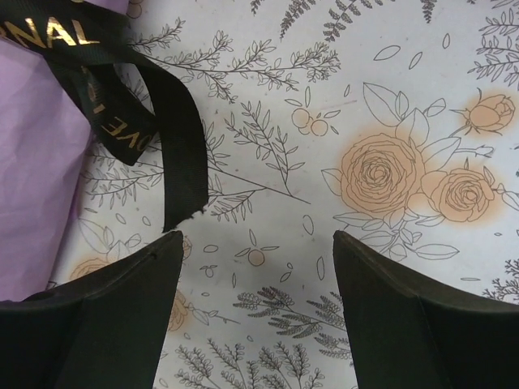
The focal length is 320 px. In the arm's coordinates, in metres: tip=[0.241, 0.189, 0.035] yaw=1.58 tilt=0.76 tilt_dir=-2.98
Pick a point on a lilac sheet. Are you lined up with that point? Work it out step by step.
Lilac sheet: pixel (44, 130)
Going straight down, the gripper lands at: (263, 229)
Offset right in the image ~ -0.092 m
Offset up in the image ~ 0.050 m
Image right, in the arm's axes = (cos(yaw), sin(yaw)) = (cos(1.58), sin(1.58)) = (-0.009, 1.000)
Image up, in the arm's axes = (-sin(yaw), cos(yaw)) = (-1.000, -0.009)
Move = offset right * image right + offset up * image up = -0.092 * (-0.009, 1.000) + 0.050 * (-1.000, -0.009) = (-0.049, -0.092) m
Goal = tip + move = (0.241, 0.189) + (-0.049, -0.092) = (0.192, 0.097) m
Distance to move = sqrt((-0.049)**2 + (-0.092)**2) = 0.104 m
Lined up (within 0.02 m)? 0.104 >= 0.02, so no
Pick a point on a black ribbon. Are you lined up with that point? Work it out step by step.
Black ribbon: pixel (76, 36)
Going straight down, the gripper lands at: (263, 229)
Offset right in the image ~ -0.055 m
Offset up in the image ~ 0.080 m
Image right, in the arm's axes = (cos(yaw), sin(yaw)) = (cos(1.58), sin(1.58)) = (-0.009, 1.000)
Image up, in the arm's axes = (-sin(yaw), cos(yaw)) = (-1.000, -0.009)
Move = offset right * image right + offset up * image up = -0.055 * (-0.009, 1.000) + 0.080 * (-1.000, -0.009) = (-0.080, -0.056) m
Goal = tip + move = (0.241, 0.189) + (-0.080, -0.056) = (0.161, 0.133) m
Distance to move = sqrt((-0.080)**2 + (-0.056)**2) = 0.098 m
Lined up (within 0.02 m)? 0.098 >= 0.02, so no
